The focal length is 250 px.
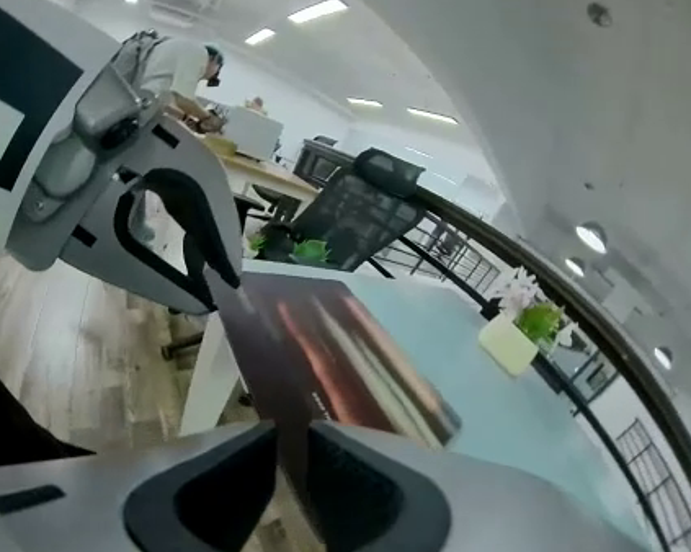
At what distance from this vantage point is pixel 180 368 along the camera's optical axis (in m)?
0.772

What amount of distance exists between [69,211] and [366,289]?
35.2 centimetres

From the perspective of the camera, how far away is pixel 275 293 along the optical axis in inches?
9.31

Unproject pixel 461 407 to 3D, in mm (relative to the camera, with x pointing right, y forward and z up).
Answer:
(134, 249, -141)

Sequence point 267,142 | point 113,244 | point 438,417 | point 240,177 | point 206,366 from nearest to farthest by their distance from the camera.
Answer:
point 113,244 < point 438,417 < point 206,366 < point 240,177 < point 267,142

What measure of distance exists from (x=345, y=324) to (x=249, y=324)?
10.9 centimetres

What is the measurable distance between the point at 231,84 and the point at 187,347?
6.051m

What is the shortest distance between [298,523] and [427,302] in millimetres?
850

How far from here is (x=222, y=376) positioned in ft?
0.896

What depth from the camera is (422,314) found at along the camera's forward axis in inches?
16.93

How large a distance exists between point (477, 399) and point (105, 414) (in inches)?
37.30

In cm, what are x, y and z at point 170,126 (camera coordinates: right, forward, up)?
(-8.3, 9.5, 7.9)

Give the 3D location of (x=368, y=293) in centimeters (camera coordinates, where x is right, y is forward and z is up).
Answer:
(3.5, 37.3, -2.5)

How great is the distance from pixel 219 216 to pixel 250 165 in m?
1.073

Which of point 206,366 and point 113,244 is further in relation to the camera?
point 206,366

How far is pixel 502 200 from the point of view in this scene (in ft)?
15.382

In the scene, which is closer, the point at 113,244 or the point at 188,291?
the point at 113,244

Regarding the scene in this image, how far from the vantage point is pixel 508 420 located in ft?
0.945

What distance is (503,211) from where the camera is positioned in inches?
190.24

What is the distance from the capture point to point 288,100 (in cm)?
519.7

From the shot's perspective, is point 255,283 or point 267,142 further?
point 267,142

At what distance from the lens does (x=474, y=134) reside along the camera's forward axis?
282.9 cm

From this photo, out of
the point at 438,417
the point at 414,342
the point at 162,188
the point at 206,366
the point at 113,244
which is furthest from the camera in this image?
the point at 414,342
